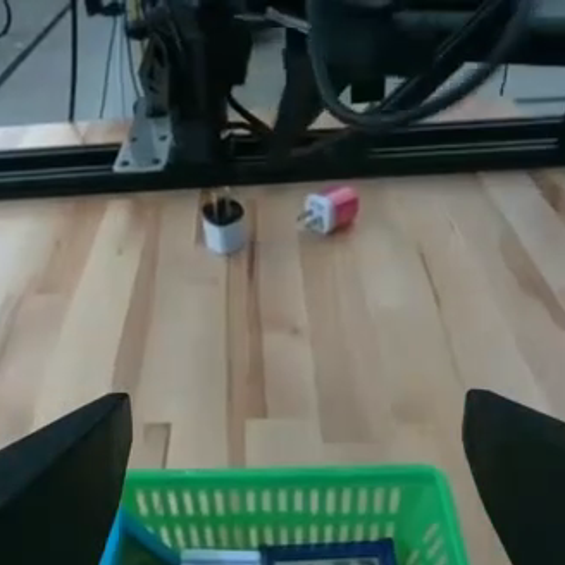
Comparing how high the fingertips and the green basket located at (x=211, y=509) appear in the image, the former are higher.
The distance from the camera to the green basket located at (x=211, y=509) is 25.0 cm.
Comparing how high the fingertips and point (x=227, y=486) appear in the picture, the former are higher.
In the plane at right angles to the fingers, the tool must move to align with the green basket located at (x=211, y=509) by 2.7 cm to the left and 11.2 cm down.
